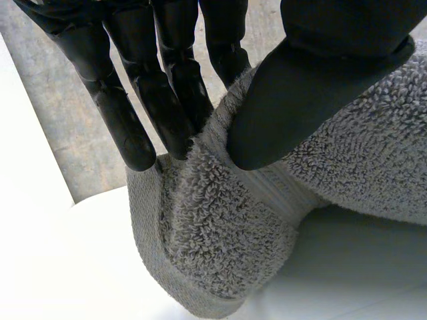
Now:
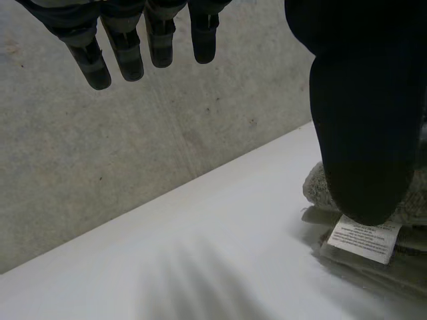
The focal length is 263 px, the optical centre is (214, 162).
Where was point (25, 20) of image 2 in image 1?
out of view
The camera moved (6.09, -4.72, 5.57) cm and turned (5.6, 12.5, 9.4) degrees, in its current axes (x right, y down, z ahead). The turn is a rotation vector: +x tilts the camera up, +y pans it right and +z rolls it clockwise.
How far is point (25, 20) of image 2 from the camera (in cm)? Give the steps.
Same point in image 1: out of view, so can't triangulate
Depth ≈ 52.2 cm
